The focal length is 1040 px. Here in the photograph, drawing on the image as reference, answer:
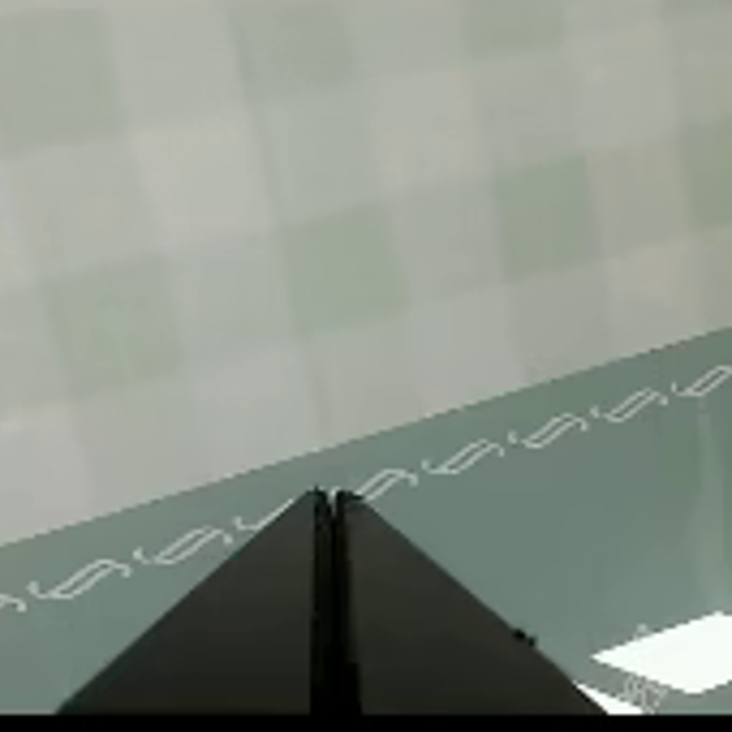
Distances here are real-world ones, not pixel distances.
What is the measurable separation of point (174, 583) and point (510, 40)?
0.723 feet

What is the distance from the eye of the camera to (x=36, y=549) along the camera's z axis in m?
0.34

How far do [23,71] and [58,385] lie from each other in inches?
3.85

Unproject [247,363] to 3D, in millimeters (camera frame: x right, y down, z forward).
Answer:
(-40, -1, 349)

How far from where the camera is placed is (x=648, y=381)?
0.40m

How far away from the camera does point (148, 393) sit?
1.116 feet

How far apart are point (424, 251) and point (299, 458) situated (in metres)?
0.08

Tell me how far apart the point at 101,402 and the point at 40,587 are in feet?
0.21

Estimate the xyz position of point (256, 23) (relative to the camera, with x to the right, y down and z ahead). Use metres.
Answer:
(-0.035, -0.110, 0.333)

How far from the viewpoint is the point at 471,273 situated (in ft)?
1.21

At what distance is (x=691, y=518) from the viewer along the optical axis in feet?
1.35

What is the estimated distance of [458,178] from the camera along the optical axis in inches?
14.26

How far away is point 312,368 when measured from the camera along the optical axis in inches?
14.02

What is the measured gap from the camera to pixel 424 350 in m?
0.37

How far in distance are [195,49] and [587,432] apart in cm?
19.8

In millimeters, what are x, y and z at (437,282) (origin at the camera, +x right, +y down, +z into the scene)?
(25, -30, 366)

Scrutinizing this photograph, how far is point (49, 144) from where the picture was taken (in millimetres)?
319

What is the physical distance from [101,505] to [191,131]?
12.6cm
